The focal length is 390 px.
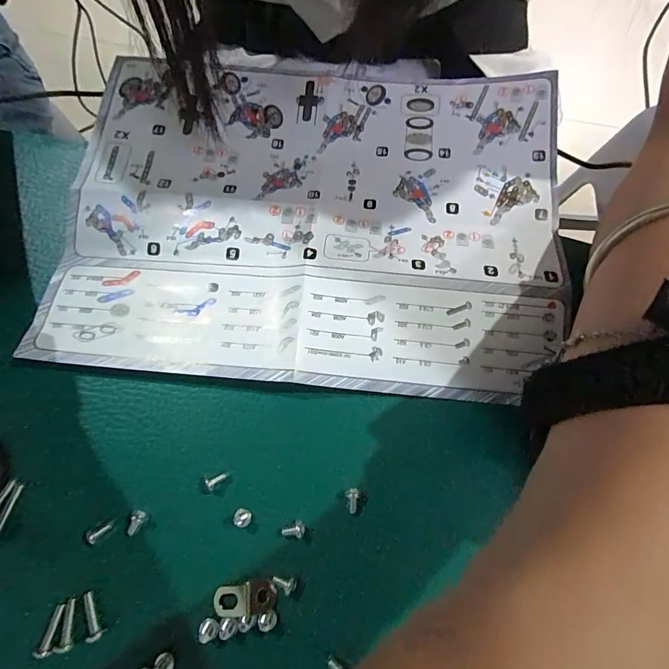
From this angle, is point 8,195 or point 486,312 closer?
point 486,312

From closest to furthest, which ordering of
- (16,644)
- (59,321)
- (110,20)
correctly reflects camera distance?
(16,644), (59,321), (110,20)

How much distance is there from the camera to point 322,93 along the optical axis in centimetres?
20.4

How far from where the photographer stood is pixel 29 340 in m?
0.162

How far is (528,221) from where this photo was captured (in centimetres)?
18.3

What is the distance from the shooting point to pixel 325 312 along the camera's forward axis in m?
0.164

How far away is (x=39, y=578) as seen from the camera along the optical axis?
13.9 centimetres

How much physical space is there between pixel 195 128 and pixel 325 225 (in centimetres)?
8.9

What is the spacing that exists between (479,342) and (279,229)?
0.337 feet

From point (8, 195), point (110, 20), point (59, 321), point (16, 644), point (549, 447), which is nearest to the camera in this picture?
point (549, 447)

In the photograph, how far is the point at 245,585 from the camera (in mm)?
137

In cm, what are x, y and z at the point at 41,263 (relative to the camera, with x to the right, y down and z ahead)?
(-13.8, -3.4, 18.2)

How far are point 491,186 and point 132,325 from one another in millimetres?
178

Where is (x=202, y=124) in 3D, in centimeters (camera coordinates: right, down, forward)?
(-6.8, -10.8, 19.8)

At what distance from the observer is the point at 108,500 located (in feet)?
0.493

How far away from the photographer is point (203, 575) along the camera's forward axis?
5.52 inches

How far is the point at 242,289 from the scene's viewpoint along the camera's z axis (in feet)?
0.559

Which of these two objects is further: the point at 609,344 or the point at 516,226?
the point at 516,226

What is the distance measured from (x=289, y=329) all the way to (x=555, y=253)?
12.5cm

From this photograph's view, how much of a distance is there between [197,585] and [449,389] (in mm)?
120

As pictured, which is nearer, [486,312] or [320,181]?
[486,312]

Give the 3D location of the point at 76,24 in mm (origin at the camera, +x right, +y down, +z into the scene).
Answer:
(-424, -510, 634)
